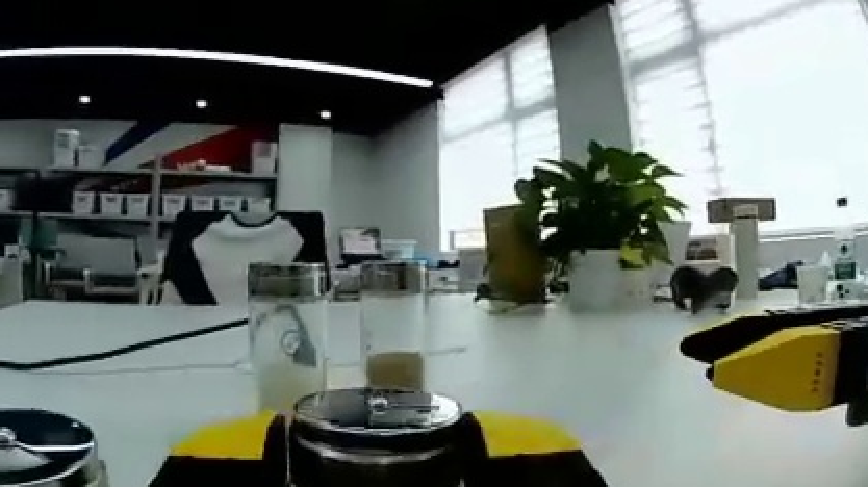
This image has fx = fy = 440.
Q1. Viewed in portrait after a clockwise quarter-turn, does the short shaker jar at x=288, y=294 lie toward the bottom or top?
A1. top

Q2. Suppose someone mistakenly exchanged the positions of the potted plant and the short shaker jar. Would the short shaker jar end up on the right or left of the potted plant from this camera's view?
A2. right

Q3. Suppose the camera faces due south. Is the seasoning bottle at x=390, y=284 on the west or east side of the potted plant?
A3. east

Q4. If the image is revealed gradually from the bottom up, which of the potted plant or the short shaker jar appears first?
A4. the short shaker jar

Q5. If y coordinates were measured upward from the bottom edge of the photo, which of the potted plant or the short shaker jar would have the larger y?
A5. the potted plant

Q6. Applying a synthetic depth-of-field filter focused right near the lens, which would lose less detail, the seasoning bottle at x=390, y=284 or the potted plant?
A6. the seasoning bottle

